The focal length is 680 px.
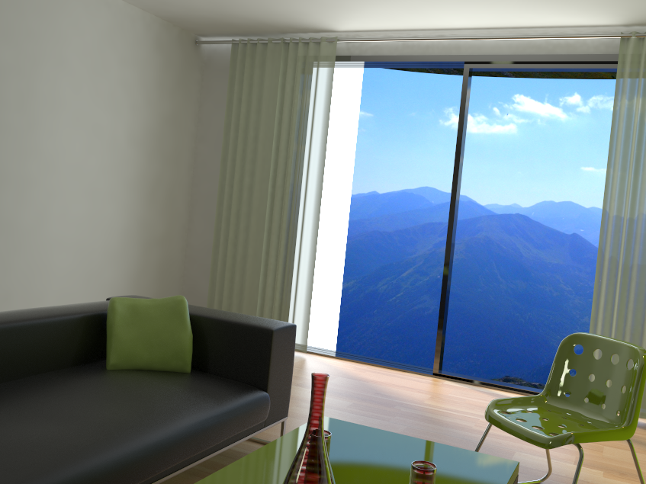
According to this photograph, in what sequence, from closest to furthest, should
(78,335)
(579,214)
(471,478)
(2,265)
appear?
(471,478), (78,335), (2,265), (579,214)

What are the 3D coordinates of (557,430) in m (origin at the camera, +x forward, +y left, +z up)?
(2.68, -0.93, -0.75)

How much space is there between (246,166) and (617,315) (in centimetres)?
313

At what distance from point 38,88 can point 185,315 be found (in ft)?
7.49

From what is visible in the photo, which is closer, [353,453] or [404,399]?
[353,453]

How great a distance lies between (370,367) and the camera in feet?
17.5

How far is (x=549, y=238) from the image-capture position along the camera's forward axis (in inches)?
423

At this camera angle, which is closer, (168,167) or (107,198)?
(107,198)

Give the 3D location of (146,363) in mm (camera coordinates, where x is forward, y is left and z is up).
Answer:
(3130, 806, -555)

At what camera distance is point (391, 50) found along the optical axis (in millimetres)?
5361

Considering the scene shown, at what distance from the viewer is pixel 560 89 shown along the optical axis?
35.0 feet

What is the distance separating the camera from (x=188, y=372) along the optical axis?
10.4ft

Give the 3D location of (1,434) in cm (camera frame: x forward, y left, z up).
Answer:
(220, 102, -62)

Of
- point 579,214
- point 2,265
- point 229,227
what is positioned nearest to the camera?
point 2,265

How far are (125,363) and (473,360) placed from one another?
8891mm

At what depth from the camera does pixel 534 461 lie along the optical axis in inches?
138

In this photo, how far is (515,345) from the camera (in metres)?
11.0

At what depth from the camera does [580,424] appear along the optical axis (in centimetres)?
281

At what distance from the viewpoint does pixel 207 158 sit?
20.0 feet

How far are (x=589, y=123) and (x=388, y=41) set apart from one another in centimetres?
643

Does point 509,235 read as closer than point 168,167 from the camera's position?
No

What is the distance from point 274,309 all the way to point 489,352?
644cm

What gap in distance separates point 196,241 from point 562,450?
3647 mm
